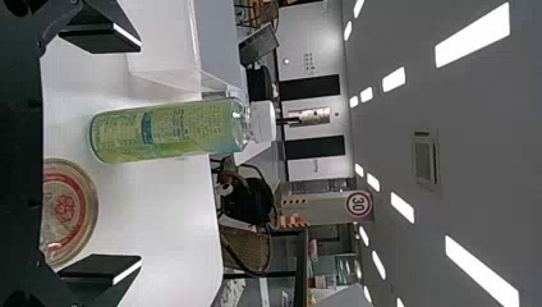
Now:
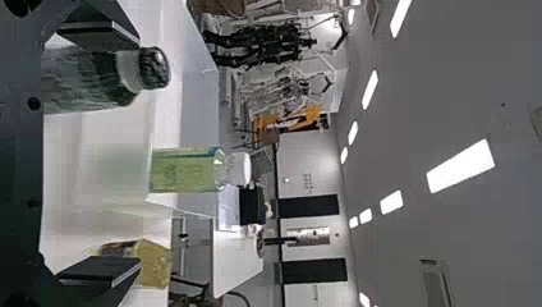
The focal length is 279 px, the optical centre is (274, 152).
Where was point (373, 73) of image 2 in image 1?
out of view
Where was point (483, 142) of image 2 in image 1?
[504, 7]
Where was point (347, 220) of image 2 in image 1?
[347, 100]
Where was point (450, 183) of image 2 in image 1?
[458, 56]
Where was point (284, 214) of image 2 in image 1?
[285, 96]
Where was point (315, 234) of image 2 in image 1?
[315, 114]
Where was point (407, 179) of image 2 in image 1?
[412, 54]
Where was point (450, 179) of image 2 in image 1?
[459, 52]
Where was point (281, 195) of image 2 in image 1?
[282, 77]
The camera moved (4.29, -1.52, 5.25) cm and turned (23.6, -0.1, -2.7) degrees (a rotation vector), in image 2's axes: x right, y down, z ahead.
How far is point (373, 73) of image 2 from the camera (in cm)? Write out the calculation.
Match in image 1: out of view, so can't triangulate
Depth by eye: about 509.3 cm
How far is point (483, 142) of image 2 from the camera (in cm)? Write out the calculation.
Match in image 1: (504, 7)
Lens distortion: small
With the camera's turn undone = (504, 7) rotated by (-23.6, 0.1, 2.7) degrees = (484, 142)
Disparity in x = 484 - 483 = 1 px, too small to triangulate
Depth by eye: about 244.7 cm
